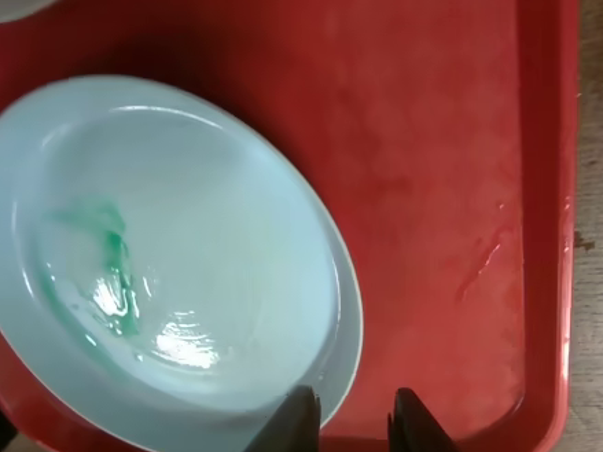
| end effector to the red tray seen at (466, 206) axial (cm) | 9.4 |
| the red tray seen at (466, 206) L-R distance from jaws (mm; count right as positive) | +45 |
